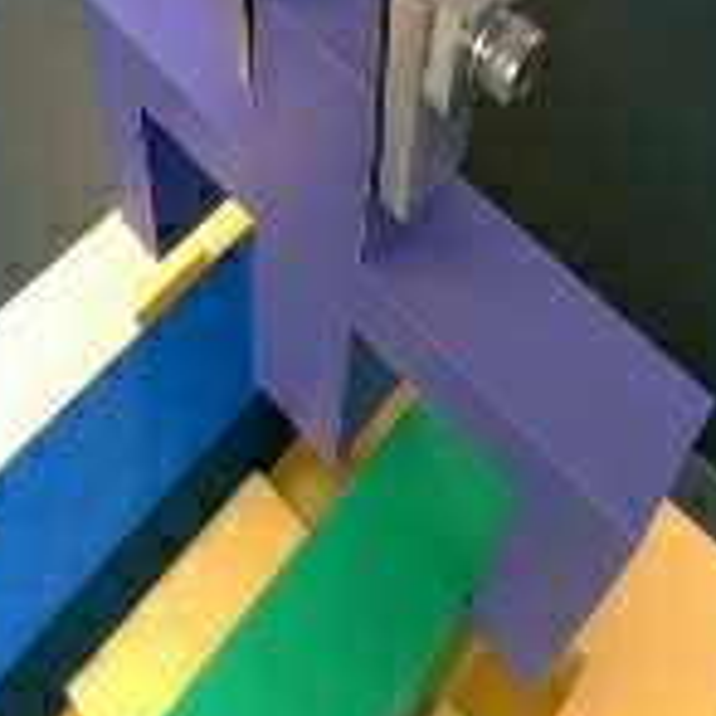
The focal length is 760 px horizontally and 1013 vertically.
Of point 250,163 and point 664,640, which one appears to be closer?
point 250,163

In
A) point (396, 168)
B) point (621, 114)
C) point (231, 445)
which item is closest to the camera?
point (396, 168)

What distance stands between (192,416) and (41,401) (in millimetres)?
65

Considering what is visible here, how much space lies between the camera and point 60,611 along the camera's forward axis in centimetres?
18.4

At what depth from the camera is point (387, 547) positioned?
196mm

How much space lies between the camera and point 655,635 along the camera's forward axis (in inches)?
8.53

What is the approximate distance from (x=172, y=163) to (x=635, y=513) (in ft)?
0.466

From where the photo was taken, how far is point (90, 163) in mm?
360

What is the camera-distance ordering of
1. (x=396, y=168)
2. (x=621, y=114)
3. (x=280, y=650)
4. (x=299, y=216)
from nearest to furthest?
(x=396, y=168) < (x=299, y=216) < (x=280, y=650) < (x=621, y=114)

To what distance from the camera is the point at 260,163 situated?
16.3cm

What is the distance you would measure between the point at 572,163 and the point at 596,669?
5.91 inches

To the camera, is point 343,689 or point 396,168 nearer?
point 396,168

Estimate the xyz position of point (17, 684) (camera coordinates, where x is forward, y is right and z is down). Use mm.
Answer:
(184, -83, 59)

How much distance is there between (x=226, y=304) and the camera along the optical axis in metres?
0.227

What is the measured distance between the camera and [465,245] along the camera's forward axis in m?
0.160

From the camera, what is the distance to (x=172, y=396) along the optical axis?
21.1cm

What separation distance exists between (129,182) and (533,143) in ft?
0.550

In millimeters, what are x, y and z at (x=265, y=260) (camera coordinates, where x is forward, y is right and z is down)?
(182, -23, -18)

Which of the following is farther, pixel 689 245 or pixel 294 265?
pixel 689 245

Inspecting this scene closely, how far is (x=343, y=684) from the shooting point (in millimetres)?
182

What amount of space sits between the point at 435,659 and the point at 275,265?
0.267 ft

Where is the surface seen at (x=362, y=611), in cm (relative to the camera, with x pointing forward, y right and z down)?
(18.9, 0.1, 4.6)

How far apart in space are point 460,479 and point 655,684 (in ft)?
0.214
